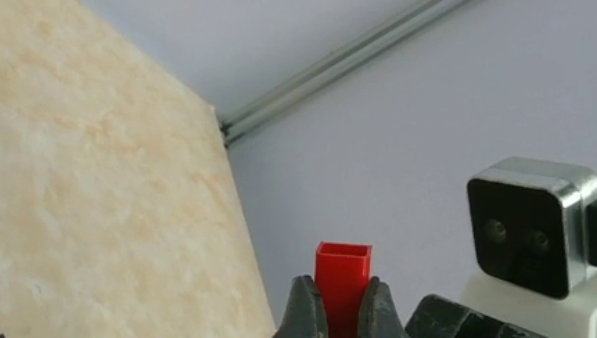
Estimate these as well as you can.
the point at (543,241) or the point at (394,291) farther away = The point at (394,291).
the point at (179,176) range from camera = 63.4 centimetres.
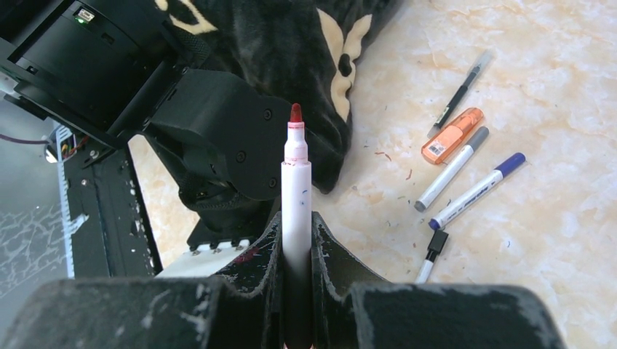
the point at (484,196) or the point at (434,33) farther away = The point at (434,33).
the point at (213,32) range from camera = 36.1 centimetres.
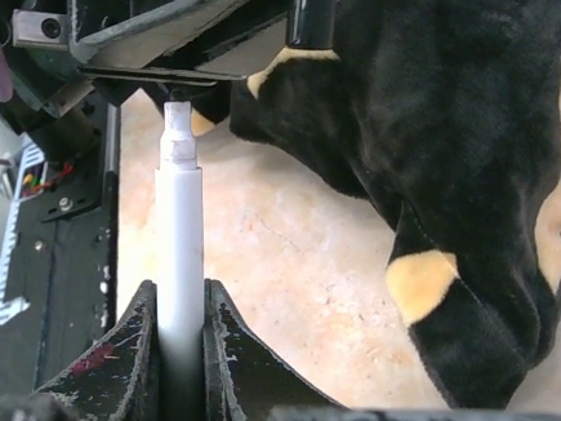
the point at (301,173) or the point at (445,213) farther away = The point at (301,173).
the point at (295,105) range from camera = 40.1 centimetres.
